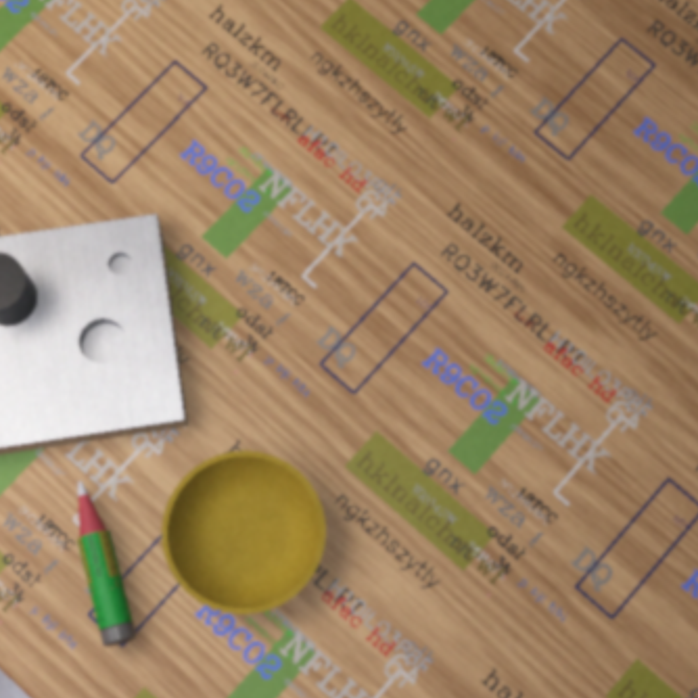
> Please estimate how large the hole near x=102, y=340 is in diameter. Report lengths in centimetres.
2.5
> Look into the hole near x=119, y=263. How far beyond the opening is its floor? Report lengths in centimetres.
0.7
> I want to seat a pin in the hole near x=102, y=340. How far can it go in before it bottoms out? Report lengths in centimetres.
1.2
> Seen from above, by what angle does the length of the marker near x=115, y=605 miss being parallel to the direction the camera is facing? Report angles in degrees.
17
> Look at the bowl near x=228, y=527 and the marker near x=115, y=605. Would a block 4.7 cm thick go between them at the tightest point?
Nope
